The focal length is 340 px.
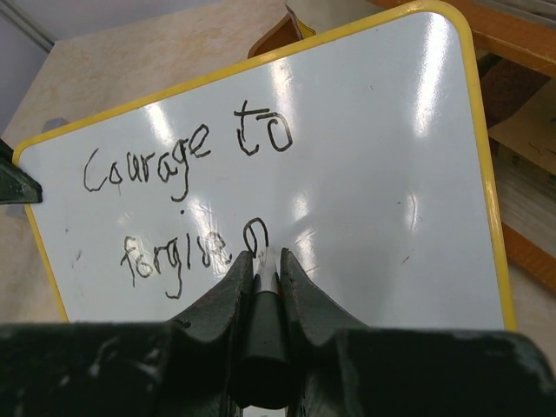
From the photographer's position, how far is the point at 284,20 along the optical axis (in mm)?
440

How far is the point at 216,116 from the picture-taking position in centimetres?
22.7

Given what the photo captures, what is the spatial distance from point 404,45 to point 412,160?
63mm

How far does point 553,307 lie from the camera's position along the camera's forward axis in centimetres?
25.3

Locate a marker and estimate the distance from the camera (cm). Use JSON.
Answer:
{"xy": [262, 343], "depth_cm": 7.8}

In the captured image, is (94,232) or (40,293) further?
(40,293)

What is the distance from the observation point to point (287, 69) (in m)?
0.21

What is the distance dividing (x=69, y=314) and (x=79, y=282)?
3.6 centimetres

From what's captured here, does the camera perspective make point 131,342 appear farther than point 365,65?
No

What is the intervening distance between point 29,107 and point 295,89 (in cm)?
72.8

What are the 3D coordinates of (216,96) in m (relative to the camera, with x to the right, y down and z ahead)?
(-0.040, -0.075, 0.224)

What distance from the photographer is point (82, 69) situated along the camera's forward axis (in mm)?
675

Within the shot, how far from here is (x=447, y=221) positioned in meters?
0.19

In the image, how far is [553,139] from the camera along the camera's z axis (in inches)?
9.08

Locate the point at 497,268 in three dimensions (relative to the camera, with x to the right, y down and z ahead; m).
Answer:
(0.125, 0.032, 0.192)

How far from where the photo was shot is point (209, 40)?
0.56 meters

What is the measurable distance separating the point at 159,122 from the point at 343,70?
0.13 meters

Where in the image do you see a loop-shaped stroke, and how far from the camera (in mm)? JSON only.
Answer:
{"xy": [258, 237], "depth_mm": 233}

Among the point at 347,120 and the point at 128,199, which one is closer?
the point at 347,120
